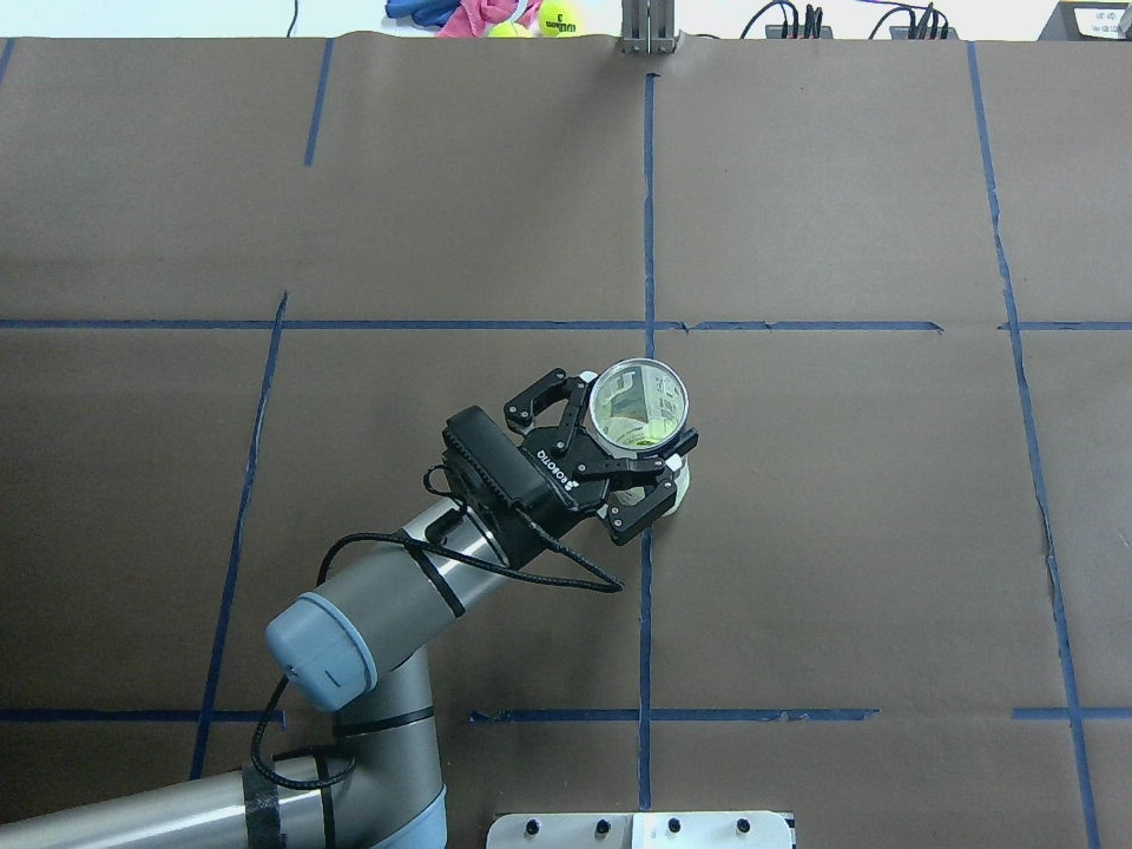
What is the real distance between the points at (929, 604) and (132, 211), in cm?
96.9
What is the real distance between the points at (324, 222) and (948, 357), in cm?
71.3
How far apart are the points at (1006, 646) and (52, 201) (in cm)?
113.6
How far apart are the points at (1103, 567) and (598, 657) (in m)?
0.500
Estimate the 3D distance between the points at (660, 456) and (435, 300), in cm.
40.6
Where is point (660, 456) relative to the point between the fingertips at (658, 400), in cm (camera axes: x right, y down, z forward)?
0.2, 4.4, -3.8
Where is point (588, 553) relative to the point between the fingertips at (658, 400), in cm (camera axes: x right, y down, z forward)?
-7.0, 14.7, 14.9
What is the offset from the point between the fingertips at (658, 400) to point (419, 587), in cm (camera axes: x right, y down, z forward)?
-15.7, 12.7, -12.0
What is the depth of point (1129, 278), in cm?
92.9
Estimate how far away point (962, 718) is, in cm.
75.9
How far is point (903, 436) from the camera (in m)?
0.857
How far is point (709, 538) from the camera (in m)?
0.818
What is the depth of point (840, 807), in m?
0.732
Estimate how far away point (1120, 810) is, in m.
0.731
